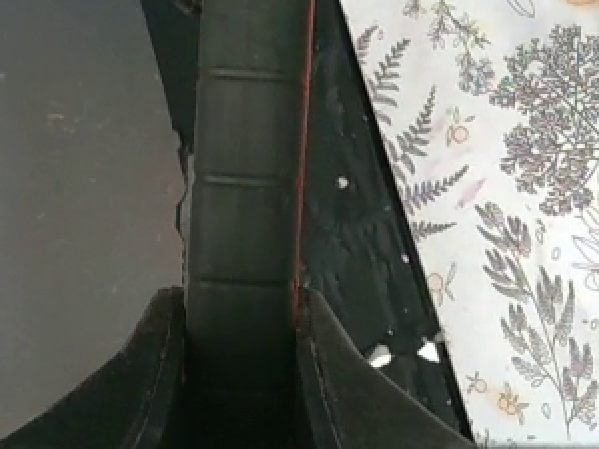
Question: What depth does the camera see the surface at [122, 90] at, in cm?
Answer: 48.8

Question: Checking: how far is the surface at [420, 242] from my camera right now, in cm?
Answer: 39.0

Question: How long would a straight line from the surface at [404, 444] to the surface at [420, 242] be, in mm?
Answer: 316

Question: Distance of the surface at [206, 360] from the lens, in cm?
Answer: 11.6

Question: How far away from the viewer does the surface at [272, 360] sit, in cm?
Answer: 11.6

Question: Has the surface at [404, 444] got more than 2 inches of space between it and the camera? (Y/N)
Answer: Y

